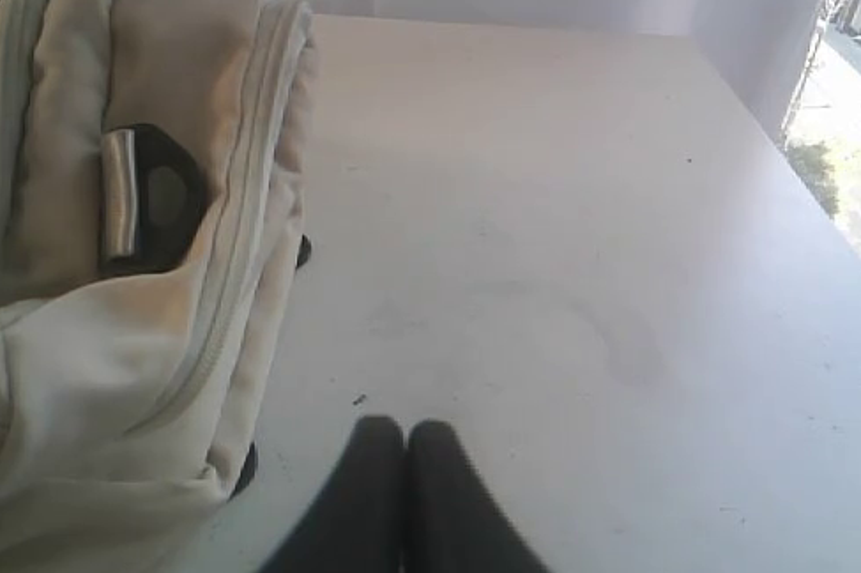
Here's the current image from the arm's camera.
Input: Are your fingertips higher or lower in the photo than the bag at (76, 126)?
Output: Lower.
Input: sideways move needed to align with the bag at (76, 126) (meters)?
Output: 0.094 m left.
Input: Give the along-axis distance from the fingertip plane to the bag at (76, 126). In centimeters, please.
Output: 15.1 cm.
